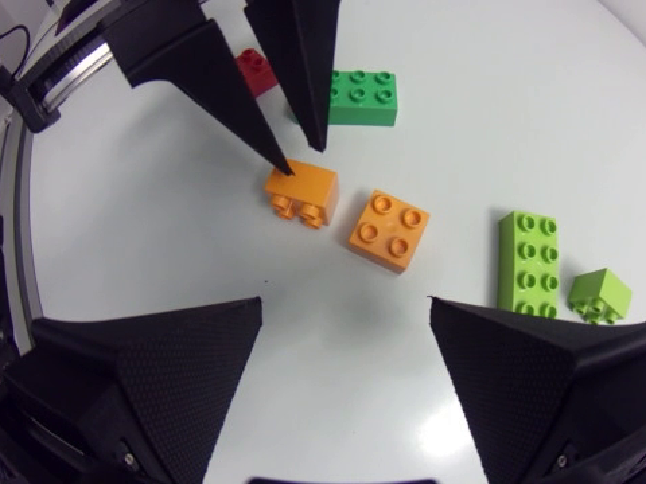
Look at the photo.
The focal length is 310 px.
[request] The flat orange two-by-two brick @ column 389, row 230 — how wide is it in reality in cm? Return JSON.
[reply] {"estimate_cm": 3.2}
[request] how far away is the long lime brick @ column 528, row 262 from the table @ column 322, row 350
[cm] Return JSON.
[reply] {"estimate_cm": 11.9}
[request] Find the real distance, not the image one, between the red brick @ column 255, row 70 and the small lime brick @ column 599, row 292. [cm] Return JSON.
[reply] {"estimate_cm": 25.6}
